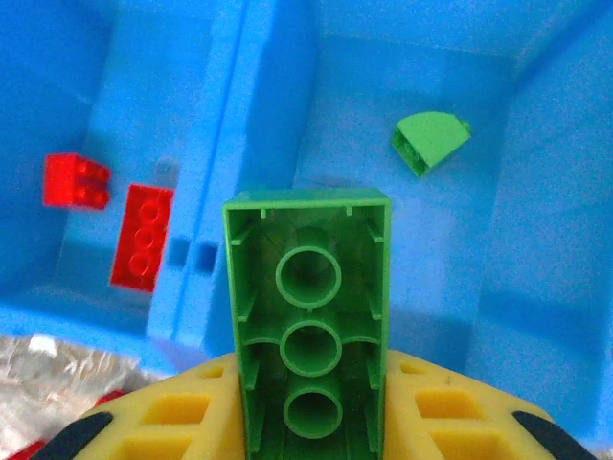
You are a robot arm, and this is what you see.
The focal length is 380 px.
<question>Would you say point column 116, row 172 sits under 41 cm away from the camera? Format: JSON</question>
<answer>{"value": true}</answer>
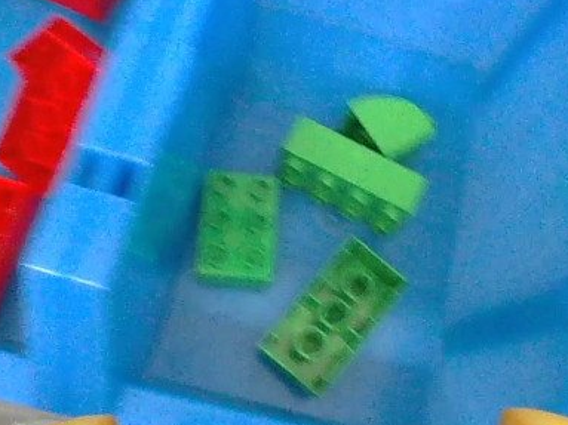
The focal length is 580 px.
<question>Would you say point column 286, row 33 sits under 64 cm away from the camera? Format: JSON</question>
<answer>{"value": true}</answer>
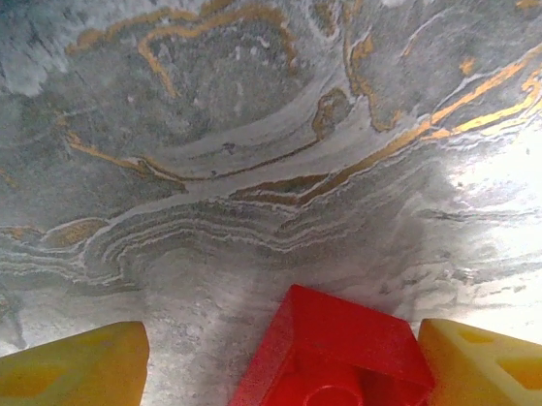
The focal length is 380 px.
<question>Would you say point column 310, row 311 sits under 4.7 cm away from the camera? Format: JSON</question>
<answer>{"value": false}</answer>
